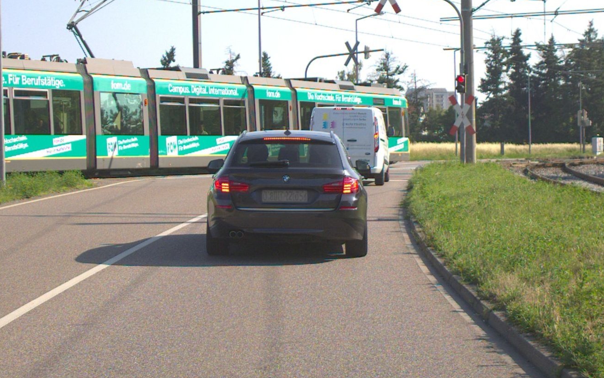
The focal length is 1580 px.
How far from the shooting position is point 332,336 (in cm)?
1144

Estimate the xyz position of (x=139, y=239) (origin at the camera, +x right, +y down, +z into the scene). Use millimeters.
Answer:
(-2136, 651, 20639)

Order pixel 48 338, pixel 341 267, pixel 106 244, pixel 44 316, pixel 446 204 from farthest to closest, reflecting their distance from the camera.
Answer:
pixel 446 204, pixel 106 244, pixel 341 267, pixel 44 316, pixel 48 338

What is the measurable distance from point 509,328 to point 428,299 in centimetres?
225

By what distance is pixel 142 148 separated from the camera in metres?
46.7

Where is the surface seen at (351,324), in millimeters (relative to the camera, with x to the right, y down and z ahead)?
(377, 1037, 12148)

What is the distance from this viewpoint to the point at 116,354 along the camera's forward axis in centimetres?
1058

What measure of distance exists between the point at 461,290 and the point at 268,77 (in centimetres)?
4035

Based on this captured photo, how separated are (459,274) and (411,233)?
6.32m

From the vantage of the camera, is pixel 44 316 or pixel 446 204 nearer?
pixel 44 316

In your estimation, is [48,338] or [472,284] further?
[472,284]

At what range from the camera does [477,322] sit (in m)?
12.5

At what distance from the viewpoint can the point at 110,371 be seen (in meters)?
9.70

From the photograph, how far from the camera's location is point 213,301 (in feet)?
45.0

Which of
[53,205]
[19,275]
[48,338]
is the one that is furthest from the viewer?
[53,205]

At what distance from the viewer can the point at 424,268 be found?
16.9 m

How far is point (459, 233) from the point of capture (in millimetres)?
19179

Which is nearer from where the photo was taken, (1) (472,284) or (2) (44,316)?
(2) (44,316)

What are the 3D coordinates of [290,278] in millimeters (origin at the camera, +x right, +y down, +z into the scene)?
(-119, 885, 15744)

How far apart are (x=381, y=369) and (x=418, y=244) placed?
33.9ft

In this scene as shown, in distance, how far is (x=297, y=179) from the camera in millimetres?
17234

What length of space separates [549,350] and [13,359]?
11.4ft

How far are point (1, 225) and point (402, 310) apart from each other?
36.7 feet
